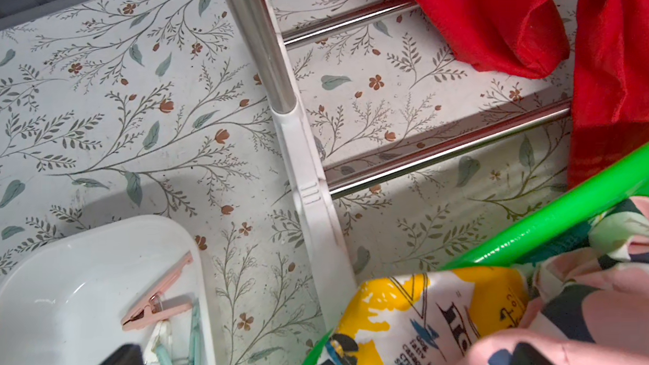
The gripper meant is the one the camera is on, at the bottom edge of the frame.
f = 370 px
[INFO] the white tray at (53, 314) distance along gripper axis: 6 in
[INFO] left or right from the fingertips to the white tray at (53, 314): left
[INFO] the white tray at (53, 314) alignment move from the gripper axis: 9 in to the left, 7 in down
